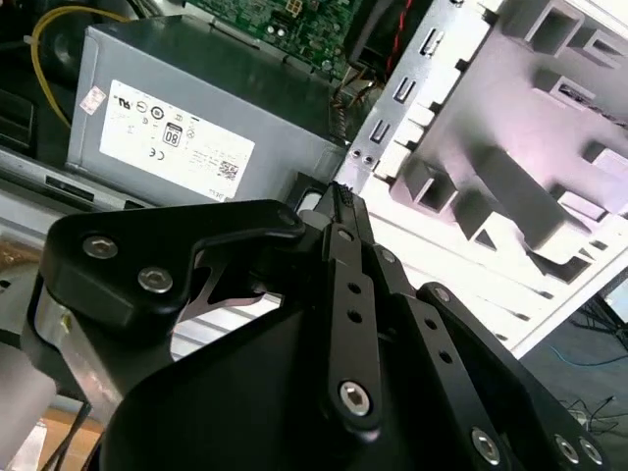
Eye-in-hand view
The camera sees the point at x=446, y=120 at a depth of 0.347 m.
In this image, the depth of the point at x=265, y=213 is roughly 0.114 m.
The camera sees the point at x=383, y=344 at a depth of 0.094 m.
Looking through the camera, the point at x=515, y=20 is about 0.295 m away.
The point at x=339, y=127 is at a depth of 0.238 m.
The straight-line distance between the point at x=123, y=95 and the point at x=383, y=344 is 0.184 m.
